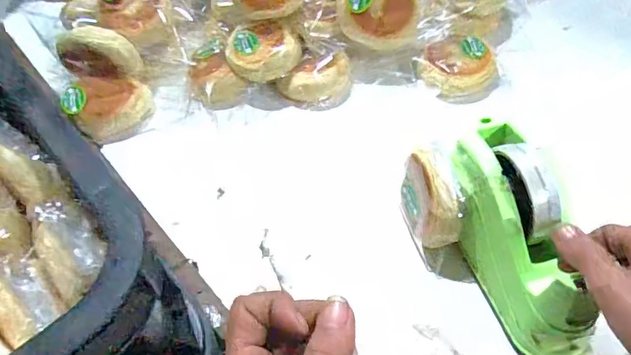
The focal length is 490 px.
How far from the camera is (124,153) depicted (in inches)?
22.54

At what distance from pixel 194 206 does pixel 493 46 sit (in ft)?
1.411

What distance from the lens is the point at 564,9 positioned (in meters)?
0.675

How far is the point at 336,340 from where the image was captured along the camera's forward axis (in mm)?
233

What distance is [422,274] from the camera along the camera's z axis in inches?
18.32

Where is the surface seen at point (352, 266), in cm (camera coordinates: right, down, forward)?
(3.6, 8.7, 47.8)

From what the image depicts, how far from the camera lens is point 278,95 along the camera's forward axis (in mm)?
609

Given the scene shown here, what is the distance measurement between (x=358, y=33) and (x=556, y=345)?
0.394m

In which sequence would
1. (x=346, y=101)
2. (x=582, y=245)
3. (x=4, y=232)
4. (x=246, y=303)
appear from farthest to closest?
1. (x=346, y=101)
2. (x=582, y=245)
3. (x=4, y=232)
4. (x=246, y=303)

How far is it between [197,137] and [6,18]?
1.328ft

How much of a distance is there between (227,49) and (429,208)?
31.9cm

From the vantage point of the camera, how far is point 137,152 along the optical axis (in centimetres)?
57.4

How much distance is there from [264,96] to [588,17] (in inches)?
18.05

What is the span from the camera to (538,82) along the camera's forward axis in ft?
1.996

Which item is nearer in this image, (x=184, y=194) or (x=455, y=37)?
(x=184, y=194)

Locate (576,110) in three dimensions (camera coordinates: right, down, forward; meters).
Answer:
(0.315, -0.081, 0.589)

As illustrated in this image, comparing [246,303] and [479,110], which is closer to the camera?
[246,303]

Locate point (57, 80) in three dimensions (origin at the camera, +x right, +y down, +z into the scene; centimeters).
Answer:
(-34.2, -12.9, 64.6)

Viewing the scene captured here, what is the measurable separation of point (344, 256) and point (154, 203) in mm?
213

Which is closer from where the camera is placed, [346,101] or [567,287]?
[567,287]

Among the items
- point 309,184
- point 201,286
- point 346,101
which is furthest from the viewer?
point 346,101

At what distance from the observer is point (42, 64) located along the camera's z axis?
0.675 m

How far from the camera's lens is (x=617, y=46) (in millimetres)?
646
